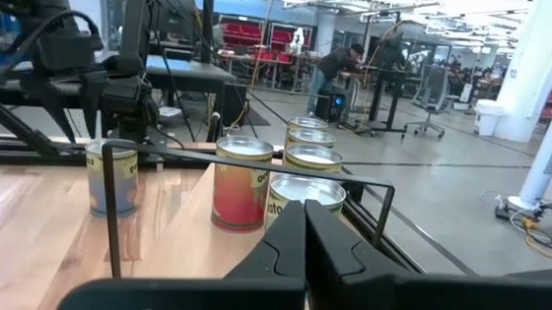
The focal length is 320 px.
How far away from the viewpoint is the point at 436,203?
2772 mm

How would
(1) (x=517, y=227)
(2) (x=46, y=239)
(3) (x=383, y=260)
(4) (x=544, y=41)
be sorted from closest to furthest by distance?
1. (3) (x=383, y=260)
2. (2) (x=46, y=239)
3. (1) (x=517, y=227)
4. (4) (x=544, y=41)

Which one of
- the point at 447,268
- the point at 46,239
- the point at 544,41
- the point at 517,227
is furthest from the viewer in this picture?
the point at 544,41

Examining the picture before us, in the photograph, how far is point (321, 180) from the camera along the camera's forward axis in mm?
304

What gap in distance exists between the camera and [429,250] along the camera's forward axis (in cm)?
208.0

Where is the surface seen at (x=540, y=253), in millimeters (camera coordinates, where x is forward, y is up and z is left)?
(2198, -683, -1831)

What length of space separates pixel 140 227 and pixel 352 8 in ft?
16.29

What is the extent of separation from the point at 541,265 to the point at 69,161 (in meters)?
2.66

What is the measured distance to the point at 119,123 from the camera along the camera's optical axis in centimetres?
58.6

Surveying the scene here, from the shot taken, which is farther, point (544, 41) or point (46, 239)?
point (544, 41)

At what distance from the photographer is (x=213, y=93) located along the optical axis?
3.557ft

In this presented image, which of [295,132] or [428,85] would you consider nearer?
[295,132]

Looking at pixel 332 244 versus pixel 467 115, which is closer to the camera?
pixel 332 244

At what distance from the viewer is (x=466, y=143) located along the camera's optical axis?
4775 mm

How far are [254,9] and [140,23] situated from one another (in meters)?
4.45

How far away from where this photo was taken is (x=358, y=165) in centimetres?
333.0

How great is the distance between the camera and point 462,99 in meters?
5.01

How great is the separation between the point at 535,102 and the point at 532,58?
1.994 feet

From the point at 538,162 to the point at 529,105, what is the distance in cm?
228.5

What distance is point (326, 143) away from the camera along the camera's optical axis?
445 millimetres

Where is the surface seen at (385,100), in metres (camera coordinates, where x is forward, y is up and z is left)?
(4.910, 0.830, -1.684)

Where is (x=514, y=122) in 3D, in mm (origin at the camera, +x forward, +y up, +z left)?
(4661, 474, -3472)

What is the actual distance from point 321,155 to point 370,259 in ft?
1.04
